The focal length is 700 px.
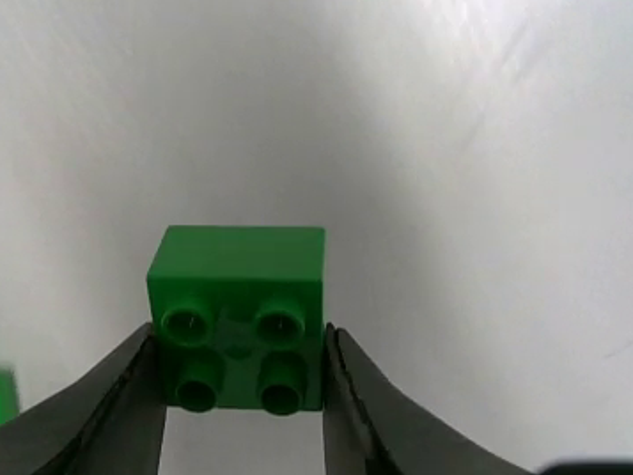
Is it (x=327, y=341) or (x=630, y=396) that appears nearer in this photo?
(x=327, y=341)

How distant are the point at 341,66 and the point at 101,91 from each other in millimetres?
69

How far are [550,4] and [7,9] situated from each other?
148mm

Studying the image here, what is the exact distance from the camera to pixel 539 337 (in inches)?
8.60

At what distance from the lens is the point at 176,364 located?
0.135 meters

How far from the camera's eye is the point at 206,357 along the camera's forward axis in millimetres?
134

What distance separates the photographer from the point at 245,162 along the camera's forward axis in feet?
0.669

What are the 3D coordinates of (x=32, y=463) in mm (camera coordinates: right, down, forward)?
(-31, 25, 74)

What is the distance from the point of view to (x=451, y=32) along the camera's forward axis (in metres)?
0.191

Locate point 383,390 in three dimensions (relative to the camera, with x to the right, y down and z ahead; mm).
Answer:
(10, 24, 106)

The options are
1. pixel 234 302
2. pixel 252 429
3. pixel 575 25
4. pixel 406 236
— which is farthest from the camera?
pixel 252 429

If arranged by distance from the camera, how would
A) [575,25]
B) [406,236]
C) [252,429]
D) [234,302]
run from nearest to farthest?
[234,302], [575,25], [406,236], [252,429]

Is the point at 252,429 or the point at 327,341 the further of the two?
the point at 252,429

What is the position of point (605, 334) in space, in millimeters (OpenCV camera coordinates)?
(89, 30, 217)

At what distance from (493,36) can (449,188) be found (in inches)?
1.70

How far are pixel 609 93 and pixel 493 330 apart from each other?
0.250ft

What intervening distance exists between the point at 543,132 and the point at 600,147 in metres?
0.017

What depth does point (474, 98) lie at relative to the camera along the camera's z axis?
0.196 metres

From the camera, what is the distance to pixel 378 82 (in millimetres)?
195

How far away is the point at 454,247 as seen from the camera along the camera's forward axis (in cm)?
21.0

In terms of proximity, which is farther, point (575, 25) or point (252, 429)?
point (252, 429)

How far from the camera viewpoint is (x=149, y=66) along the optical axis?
0.644ft

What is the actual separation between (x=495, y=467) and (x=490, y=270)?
13.9 cm
